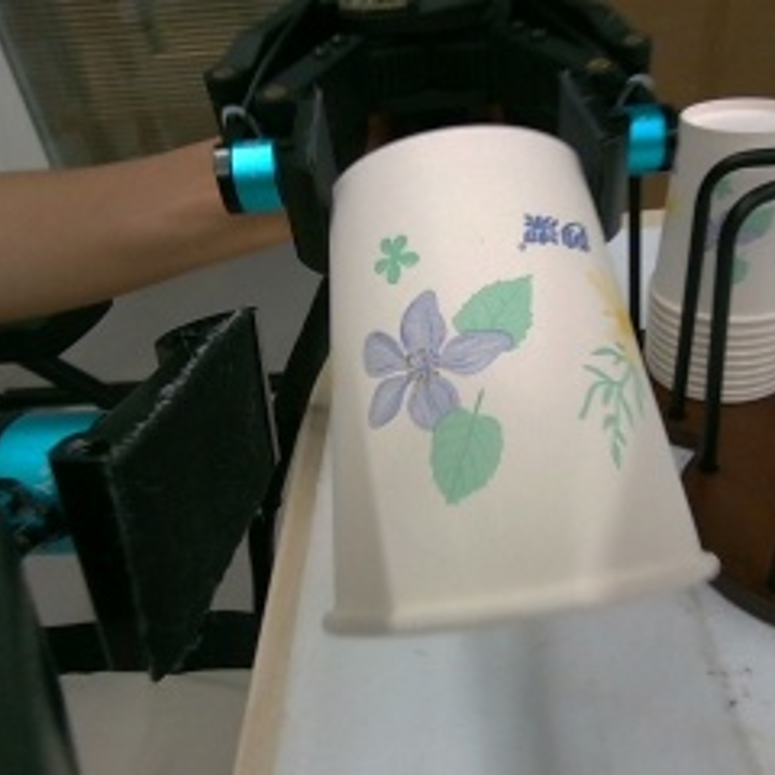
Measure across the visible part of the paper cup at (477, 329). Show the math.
True size ≈ 8.0 cm
Endpoints: (444, 130), (524, 611)
Size in the image = √((524 - 444)² + (611 - 130)²) = 488 px
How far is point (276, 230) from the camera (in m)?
0.34
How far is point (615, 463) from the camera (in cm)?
10.9
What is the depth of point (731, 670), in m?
0.23
